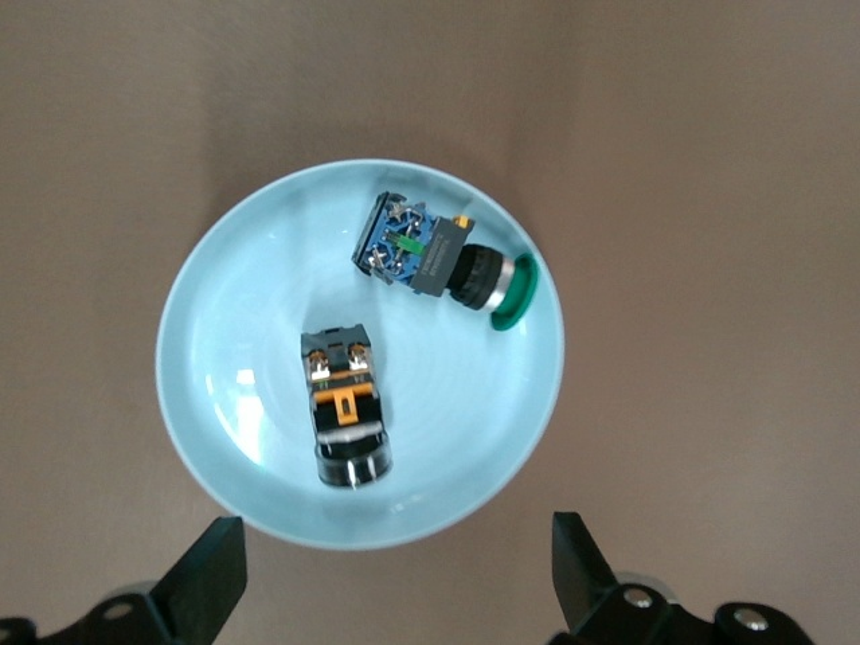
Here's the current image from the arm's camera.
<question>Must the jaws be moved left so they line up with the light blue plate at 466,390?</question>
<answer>No</answer>
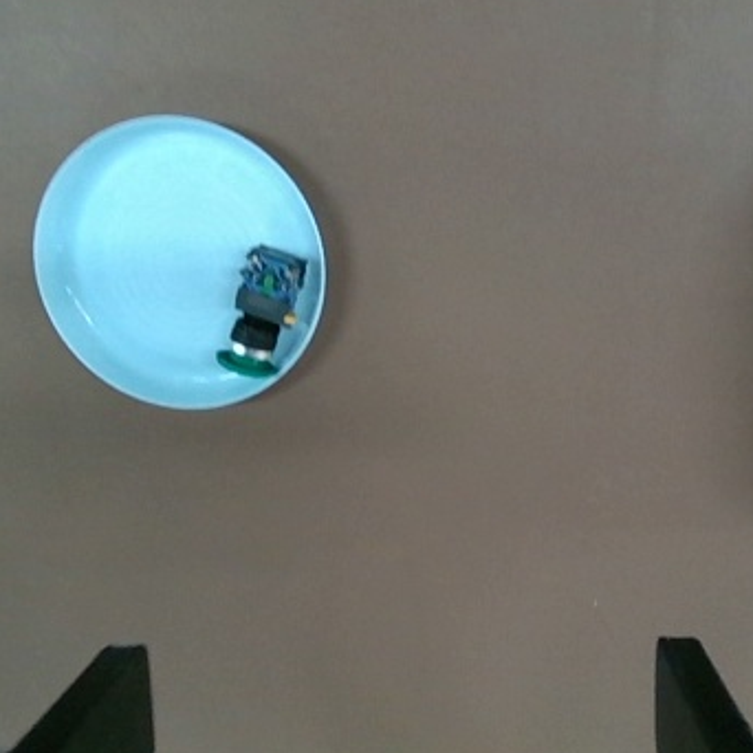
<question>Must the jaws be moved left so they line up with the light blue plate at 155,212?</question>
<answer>Yes</answer>
